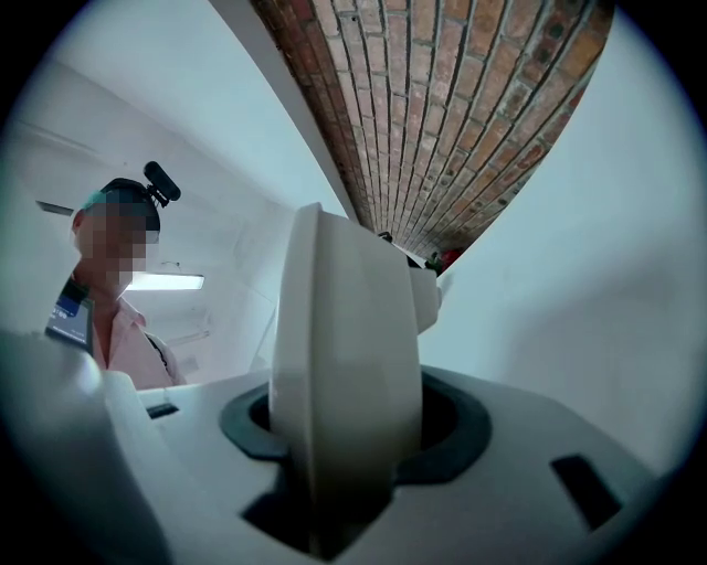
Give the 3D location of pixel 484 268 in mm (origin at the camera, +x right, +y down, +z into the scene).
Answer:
(220, -21, 237)

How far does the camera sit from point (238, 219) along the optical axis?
2.139 m

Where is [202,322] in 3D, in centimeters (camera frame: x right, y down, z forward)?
(-284.8, 79.0, 250.2)

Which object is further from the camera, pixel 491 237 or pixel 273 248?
pixel 273 248

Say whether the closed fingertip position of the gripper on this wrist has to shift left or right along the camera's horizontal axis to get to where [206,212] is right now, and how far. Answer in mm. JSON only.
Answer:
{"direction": "left", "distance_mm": 1860}

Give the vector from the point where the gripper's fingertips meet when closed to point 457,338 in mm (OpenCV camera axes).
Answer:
(172, 36, 123)

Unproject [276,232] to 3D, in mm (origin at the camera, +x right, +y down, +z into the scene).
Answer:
(-1209, -785, 2476)

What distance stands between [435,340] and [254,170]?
1766 millimetres

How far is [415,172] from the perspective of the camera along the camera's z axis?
2.083ft

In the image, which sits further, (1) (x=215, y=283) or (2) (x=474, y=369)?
(1) (x=215, y=283)

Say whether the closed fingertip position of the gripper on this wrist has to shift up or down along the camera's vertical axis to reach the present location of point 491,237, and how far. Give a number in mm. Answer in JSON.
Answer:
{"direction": "up", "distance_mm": 132}

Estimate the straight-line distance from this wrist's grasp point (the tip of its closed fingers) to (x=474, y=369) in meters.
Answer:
0.172

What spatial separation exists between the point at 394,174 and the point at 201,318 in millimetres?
3680

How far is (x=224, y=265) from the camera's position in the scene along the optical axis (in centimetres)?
236.0

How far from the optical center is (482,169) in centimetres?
41.1

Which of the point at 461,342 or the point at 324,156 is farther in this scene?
the point at 324,156

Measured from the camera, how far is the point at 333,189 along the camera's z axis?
37.34 inches

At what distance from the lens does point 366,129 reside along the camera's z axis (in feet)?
1.712

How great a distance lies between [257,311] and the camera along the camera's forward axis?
2526mm

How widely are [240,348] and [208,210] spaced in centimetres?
234.2

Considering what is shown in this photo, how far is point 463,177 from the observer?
1.636 feet

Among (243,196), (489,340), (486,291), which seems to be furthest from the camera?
(243,196)

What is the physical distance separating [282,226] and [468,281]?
270.5cm

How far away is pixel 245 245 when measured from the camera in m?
2.534

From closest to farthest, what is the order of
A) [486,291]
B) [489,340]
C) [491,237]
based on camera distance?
1. [489,340]
2. [486,291]
3. [491,237]

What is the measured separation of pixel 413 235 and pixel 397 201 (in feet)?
1.560

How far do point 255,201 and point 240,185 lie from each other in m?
0.400
